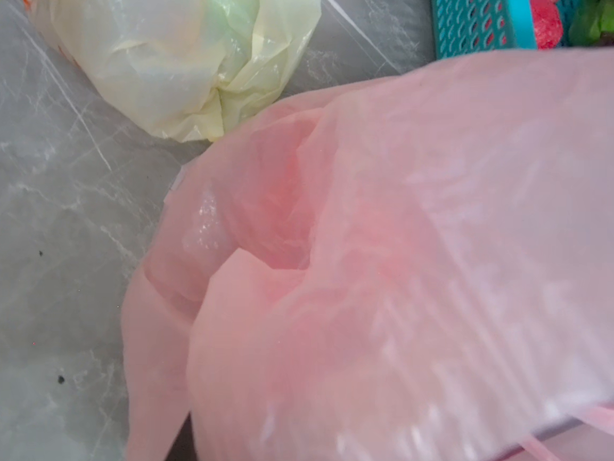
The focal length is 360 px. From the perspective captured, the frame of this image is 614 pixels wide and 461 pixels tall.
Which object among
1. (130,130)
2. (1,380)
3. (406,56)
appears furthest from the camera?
(406,56)

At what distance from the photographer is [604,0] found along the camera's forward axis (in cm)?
31.0

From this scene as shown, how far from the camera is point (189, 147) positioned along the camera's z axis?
0.758 feet

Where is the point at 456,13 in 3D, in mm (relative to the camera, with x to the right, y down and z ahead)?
(106, -148, 274)

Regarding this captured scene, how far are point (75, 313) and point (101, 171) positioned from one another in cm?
8.4

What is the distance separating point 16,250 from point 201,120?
0.430 ft

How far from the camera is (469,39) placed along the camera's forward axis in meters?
0.256

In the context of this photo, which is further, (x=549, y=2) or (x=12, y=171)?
(x=549, y=2)

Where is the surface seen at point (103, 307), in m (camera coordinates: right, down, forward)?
(-0.120, 0.043, 0.196)

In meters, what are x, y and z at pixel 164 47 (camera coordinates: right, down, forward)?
(-0.070, -0.084, 0.164)

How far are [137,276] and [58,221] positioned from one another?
5.9 centimetres

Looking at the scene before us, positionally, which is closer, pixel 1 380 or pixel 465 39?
pixel 1 380

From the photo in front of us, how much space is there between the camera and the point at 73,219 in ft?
0.662

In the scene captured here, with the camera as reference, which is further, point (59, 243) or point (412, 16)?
point (412, 16)

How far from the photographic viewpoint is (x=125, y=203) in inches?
8.37

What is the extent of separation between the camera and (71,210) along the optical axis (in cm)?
20.2

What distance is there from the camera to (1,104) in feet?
0.668

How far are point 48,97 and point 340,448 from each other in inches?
10.16

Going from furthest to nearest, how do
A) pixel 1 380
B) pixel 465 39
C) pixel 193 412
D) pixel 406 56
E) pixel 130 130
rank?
1. pixel 406 56
2. pixel 465 39
3. pixel 130 130
4. pixel 1 380
5. pixel 193 412

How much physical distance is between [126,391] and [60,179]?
12.7cm

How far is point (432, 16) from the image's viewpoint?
1.037ft

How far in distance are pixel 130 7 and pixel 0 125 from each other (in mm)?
136

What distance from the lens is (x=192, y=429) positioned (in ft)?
0.260
